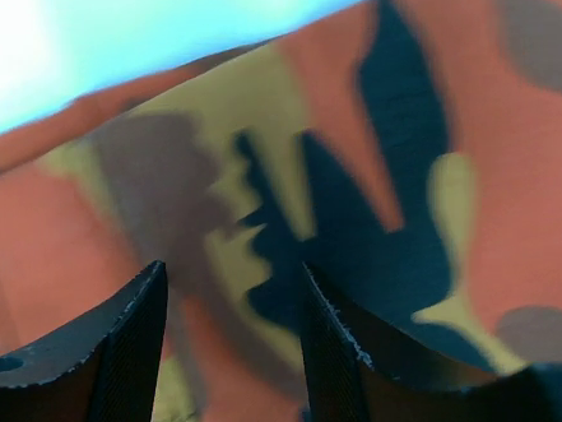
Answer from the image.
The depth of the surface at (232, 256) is one hundred fifty-six millimetres.
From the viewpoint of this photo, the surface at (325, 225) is one hundred fifty-one millimetres away.
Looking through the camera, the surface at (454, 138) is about one hundred forty-two millimetres away.
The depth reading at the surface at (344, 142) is one hundred forty-eight millimetres.
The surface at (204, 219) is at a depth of one hundred fifty-five millimetres.
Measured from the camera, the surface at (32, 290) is one hundred sixty-four millimetres away.
